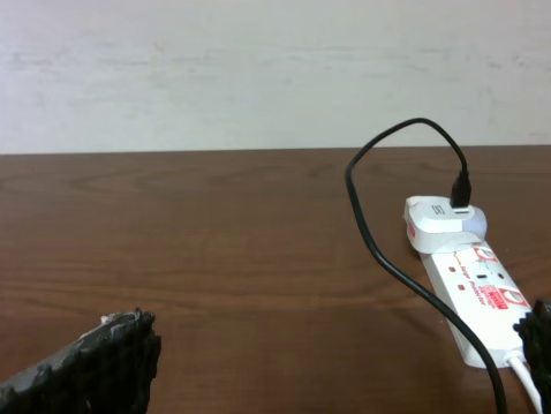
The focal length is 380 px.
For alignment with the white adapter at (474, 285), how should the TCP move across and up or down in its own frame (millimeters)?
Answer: 117 millimeters to the right; 114 millimeters down
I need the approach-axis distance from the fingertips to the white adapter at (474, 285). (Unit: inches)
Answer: approximately 7.0 inches
